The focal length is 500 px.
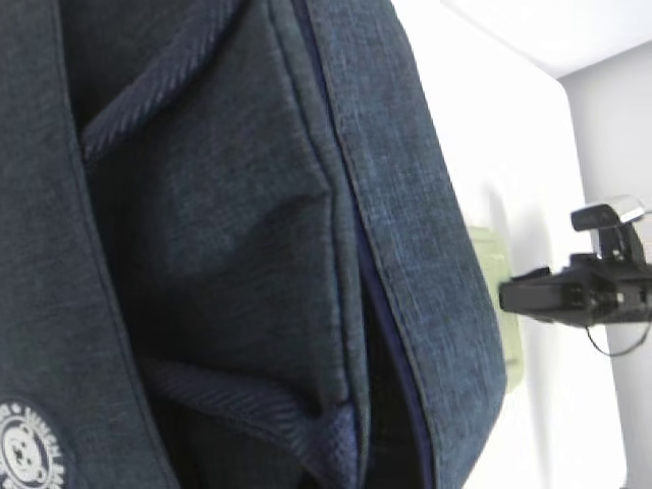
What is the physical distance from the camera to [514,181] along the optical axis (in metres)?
0.712

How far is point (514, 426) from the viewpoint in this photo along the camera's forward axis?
23.35 inches

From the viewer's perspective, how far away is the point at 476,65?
2.316 ft

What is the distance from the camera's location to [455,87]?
652 mm

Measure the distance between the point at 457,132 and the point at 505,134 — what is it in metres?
0.132

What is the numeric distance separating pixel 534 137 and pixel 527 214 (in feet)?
0.476

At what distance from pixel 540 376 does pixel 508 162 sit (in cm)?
29.2

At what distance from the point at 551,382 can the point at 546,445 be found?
0.271ft

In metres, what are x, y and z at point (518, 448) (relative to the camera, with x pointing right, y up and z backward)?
(0.223, -0.255, -0.586)

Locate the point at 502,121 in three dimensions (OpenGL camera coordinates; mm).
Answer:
(257, 154, -730)

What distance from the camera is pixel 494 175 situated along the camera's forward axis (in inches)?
26.60

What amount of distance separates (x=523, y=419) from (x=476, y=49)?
49.5 cm

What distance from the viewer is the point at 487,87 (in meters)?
0.717

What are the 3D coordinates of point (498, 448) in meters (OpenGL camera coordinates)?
(0.192, -0.245, -0.560)

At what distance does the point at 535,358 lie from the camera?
658 millimetres

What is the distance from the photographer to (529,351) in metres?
0.651

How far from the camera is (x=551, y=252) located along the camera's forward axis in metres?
0.752
